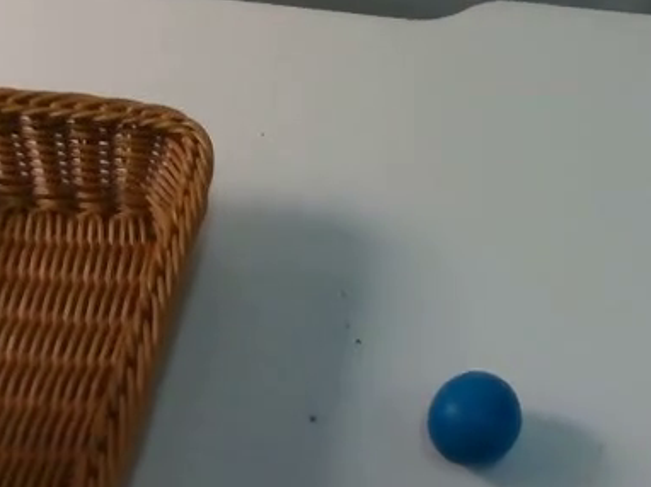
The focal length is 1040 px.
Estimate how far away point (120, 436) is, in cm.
42.5
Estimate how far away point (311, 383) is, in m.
0.510
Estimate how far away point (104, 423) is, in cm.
42.5
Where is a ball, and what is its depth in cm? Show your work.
Location: (474, 418)
Edges: (453, 461), (497, 374)
Apparent size = sqrt((497 - 453)**2 + (461 - 374)**2) = 97 px
Actual size ~ 4.4 cm
Depth = focal length * actual size / apparent size = 1040 * 4.4 / 97 = 47.2 cm
